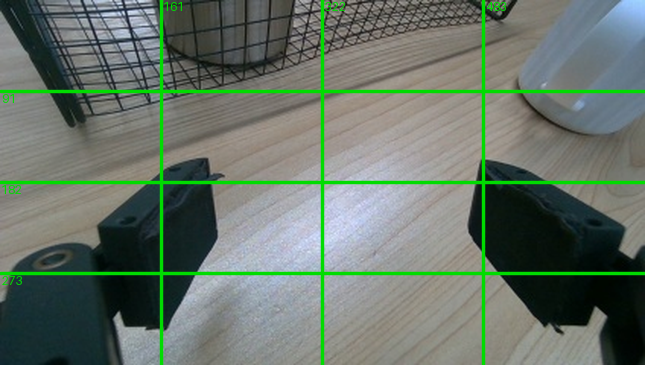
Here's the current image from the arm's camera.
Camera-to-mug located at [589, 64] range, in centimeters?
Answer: 17.9cm
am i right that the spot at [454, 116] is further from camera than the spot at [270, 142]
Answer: yes
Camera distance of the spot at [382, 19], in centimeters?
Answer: 28.1cm
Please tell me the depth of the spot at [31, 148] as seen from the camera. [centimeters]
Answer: 15.1cm
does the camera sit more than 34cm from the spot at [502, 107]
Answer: no
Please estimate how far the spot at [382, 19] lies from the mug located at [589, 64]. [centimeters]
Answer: 15.8cm
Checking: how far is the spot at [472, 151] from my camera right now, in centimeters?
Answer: 20.3cm
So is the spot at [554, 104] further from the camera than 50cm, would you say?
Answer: no
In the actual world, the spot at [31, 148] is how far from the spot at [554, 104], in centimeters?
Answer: 30.2cm
